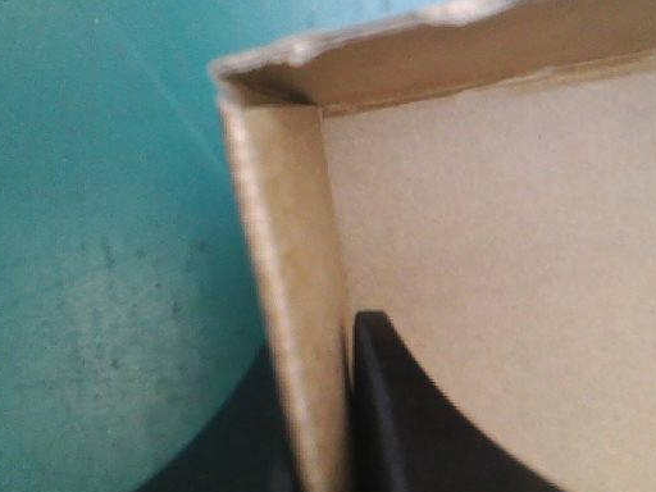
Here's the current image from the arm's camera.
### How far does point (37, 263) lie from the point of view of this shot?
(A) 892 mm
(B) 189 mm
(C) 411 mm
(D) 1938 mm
(B)

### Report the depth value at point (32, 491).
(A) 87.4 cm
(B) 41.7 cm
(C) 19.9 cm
(C)

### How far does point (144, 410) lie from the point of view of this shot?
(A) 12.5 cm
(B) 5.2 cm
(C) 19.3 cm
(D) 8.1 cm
(C)

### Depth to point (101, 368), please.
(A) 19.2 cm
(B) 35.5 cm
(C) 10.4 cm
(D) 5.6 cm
(A)

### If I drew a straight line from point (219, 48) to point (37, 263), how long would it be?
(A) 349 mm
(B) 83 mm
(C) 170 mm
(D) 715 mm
(B)

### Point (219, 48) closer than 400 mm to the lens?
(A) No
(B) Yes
(B)

